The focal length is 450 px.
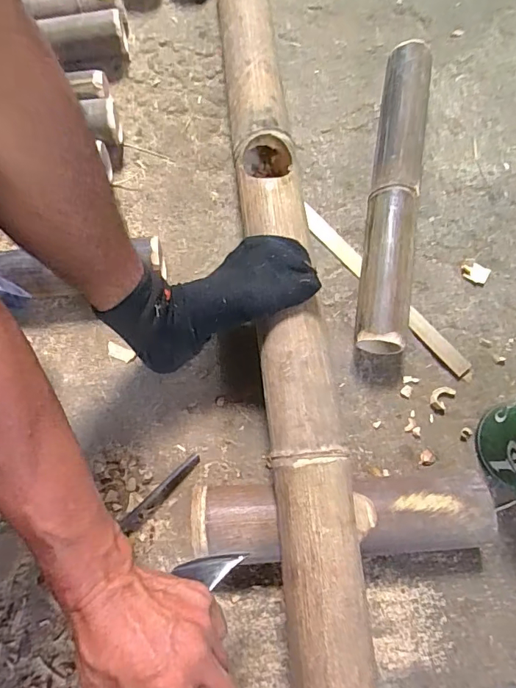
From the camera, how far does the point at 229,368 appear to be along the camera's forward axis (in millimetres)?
557

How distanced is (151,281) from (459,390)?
0.380 m

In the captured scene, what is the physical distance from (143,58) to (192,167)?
0.228m

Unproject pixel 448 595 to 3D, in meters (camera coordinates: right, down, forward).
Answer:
(0.205, 0.269, 0.485)

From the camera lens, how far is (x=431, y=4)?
27.62 inches

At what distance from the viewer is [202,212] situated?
632mm

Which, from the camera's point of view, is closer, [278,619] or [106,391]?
[278,619]

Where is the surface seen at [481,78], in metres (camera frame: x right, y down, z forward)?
(0.331, -0.395, 0.671)

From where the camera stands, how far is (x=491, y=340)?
55.7 centimetres

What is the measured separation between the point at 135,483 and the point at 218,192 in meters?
0.400

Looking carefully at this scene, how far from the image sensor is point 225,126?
2.194 feet

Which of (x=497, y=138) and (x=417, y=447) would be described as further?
(x=497, y=138)

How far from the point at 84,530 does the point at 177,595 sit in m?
0.083

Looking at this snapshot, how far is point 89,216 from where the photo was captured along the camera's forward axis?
0.356 metres

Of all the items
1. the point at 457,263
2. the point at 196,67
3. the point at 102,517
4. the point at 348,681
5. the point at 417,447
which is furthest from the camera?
the point at 196,67

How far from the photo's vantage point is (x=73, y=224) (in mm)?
349

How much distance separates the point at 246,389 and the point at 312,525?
0.190 m

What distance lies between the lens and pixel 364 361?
55.7 cm

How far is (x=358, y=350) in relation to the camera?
560mm

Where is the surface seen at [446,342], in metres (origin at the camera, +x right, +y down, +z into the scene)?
(0.231, -0.002, 0.552)

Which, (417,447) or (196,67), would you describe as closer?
(417,447)

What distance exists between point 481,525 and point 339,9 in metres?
0.784

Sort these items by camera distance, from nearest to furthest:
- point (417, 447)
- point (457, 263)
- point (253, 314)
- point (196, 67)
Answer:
point (253, 314), point (417, 447), point (457, 263), point (196, 67)
